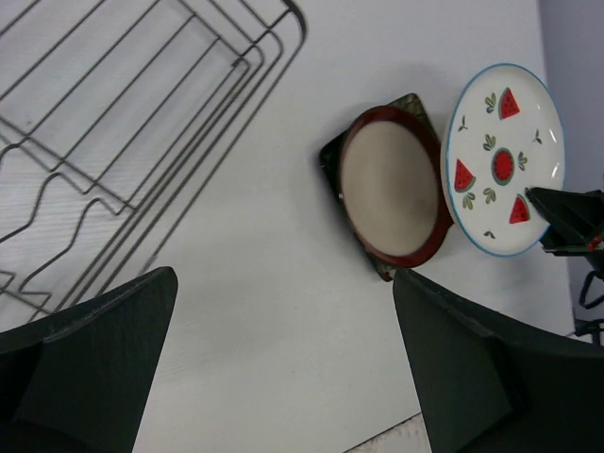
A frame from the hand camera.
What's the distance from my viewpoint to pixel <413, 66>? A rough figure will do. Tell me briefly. The depth is 52 cm.
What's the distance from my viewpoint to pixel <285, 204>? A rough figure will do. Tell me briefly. The depth is 42 cm.
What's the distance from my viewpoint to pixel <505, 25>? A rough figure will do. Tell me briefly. The depth is 62 cm.
